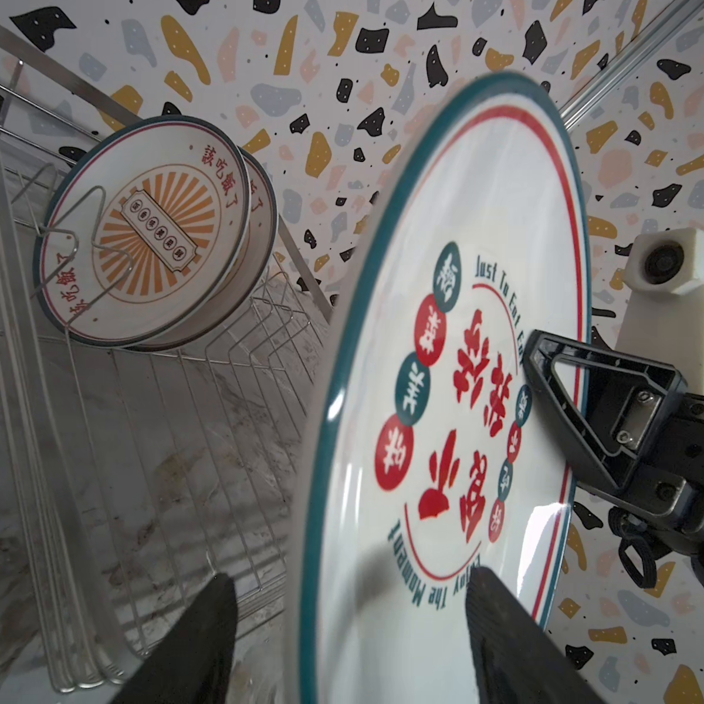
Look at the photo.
If a grasp were aimed at the exact centre of this view, on which side of the plate at pixel (164, 177) would the gripper close, left or right?
=> Right
Say the dish rack at pixel (152, 443) is blown leftward. Does it drift toward the edge or the middle of the image?
=> The edge
Where should a robot be, left or right of the plate at pixel (164, 177), to push it away from the side edge of the picture it's nearest?
=> Left
